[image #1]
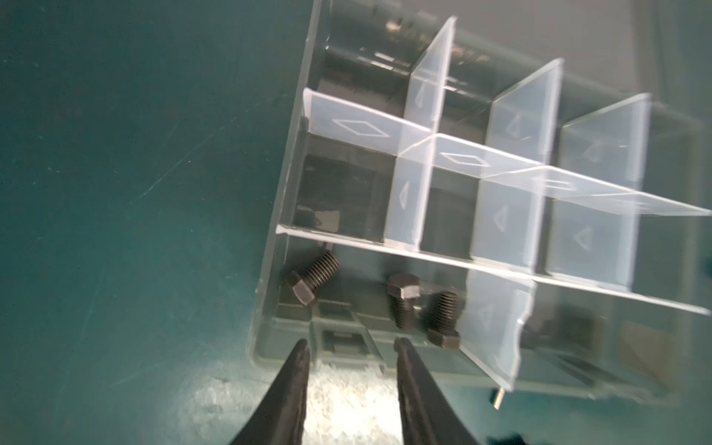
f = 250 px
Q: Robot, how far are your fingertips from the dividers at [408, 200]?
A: 8.8 centimeters
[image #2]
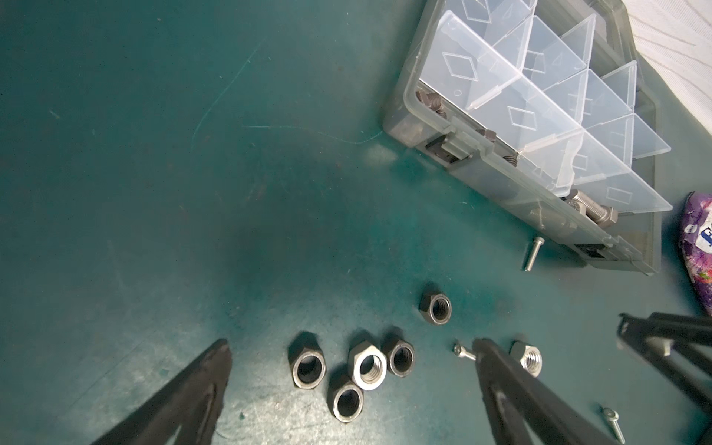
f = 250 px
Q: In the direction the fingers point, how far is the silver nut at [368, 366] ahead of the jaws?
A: 4.7 centimeters
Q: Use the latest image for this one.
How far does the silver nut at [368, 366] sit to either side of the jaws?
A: Right: 1.3 centimeters
